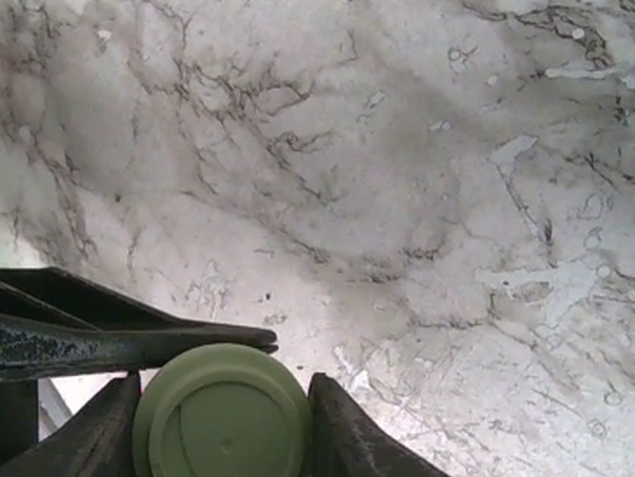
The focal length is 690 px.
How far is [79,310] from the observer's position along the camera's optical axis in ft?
0.55

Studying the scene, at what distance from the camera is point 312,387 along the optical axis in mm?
138

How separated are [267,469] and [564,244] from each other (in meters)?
0.19

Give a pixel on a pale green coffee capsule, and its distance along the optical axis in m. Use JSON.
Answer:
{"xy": [223, 437], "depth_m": 0.124}

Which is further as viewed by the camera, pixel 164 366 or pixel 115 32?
pixel 115 32

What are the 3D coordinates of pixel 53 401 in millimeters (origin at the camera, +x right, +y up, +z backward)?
(-162, -99, -396)

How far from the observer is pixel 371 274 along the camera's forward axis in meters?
0.31

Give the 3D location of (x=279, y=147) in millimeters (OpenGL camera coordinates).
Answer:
(-20, 45, -344)

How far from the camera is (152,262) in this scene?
37.3cm

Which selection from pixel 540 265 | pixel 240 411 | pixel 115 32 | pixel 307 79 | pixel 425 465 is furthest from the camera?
pixel 115 32

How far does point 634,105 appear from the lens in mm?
273

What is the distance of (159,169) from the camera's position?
0.38 meters

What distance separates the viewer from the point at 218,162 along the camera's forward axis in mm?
361

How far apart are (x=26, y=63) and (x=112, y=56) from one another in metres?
0.08

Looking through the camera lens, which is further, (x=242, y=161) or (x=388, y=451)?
(x=242, y=161)

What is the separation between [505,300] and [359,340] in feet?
0.21

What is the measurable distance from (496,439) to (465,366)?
3.1 centimetres

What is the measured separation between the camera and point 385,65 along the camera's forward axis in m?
0.32
